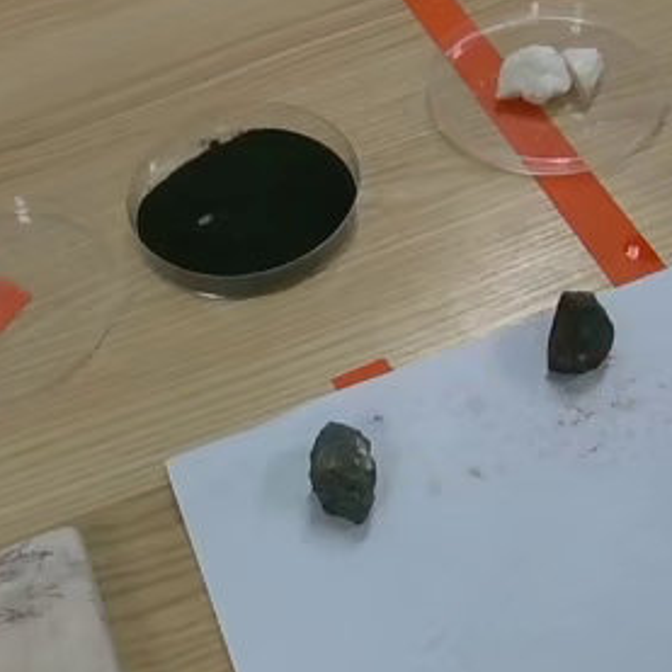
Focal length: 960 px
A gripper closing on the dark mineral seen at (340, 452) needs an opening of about 2 cm.
